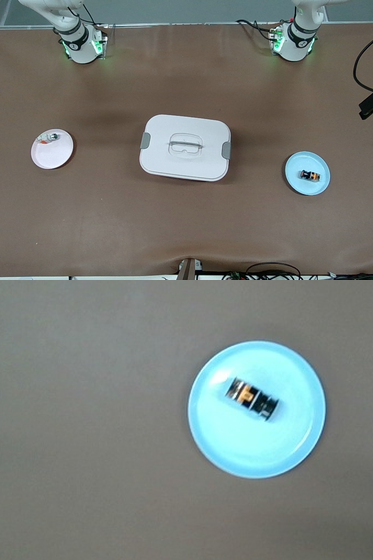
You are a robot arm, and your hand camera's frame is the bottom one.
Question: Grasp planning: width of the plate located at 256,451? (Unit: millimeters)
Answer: 188 millimeters

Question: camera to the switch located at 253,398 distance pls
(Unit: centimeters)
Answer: 55.9 centimeters

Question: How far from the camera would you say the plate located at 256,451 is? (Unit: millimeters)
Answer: 594 millimeters

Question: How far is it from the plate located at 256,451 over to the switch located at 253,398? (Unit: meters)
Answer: 0.080 meters

